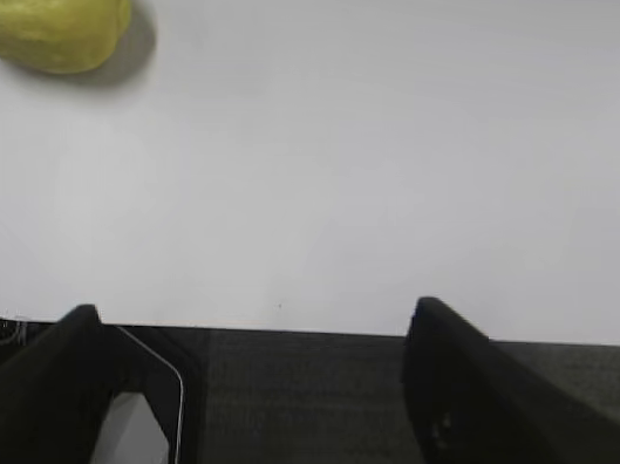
Prompt: For alignment with the yellow lemon seen at (33,15), what lateral step should the arm take?
Response: That's 3.8 inches left.

Prompt: how far is the yellow lemon seen at (33,15) off the gripper line vertically in the hand cam
Response: Offset is 2.1 inches up.

Prompt: What's the along-axis gap between the gripper tips and the yellow lemon seen at (33,15)?
Response: Approximately 6.8 inches.

